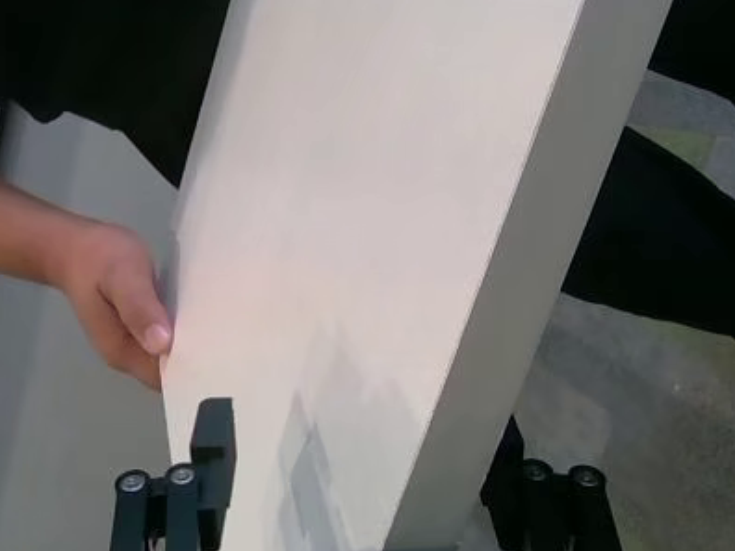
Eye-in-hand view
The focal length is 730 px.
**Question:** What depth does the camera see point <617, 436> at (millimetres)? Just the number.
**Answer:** 1178

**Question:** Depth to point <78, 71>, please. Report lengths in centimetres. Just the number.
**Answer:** 50.7

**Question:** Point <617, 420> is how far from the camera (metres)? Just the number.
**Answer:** 1.185

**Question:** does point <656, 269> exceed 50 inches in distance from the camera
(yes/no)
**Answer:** no

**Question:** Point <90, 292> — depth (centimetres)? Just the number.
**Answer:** 39.8

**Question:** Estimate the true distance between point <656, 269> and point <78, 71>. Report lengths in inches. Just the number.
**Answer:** 21.1

